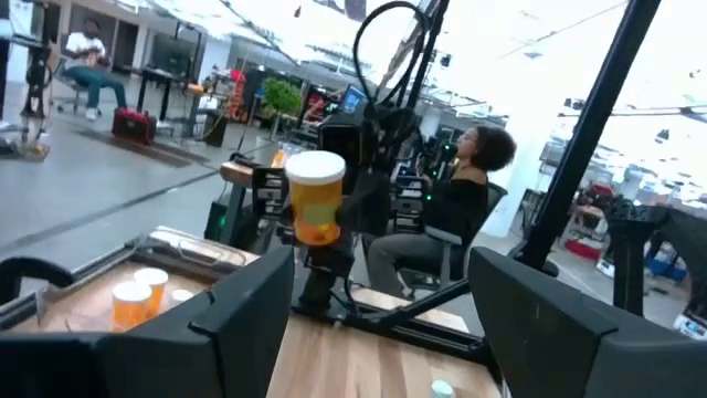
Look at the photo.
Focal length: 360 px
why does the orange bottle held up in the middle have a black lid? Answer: the lid on that bottle is actually white, not black.
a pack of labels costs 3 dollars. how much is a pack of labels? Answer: a pack of labels costs 3 dollars.
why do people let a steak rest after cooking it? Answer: resting helps the meat hold on to its juices when you cut it.
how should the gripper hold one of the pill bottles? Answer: grip the sides gently, keep it upright
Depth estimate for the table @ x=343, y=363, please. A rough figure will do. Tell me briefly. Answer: About 0.6 m.
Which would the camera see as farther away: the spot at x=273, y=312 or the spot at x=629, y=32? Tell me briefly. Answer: Probably the spot at x=629, y=32.
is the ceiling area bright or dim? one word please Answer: bright
